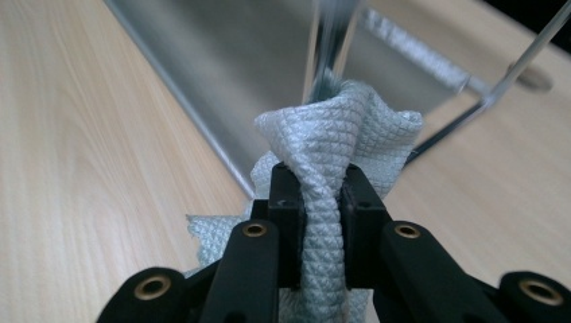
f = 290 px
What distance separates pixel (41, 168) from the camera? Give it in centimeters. 21.8
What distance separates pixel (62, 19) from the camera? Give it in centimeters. 31.8
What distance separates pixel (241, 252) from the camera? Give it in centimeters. 6.2
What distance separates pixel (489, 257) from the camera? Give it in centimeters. 20.7
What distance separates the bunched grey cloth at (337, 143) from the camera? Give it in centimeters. 9.1
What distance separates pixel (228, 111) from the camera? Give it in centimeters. 26.3
